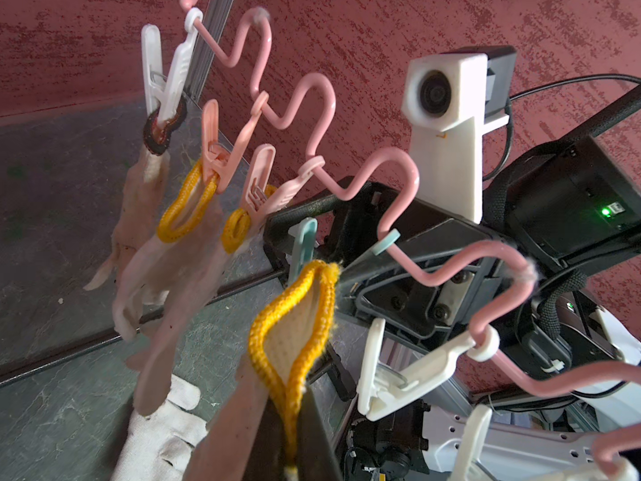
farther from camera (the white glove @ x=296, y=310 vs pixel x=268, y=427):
white glove @ x=296, y=310
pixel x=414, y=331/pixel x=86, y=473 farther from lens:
pixel x=86, y=473
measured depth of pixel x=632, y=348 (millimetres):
269
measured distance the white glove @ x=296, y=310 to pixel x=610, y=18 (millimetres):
565
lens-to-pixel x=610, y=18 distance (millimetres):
417
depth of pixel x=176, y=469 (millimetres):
342
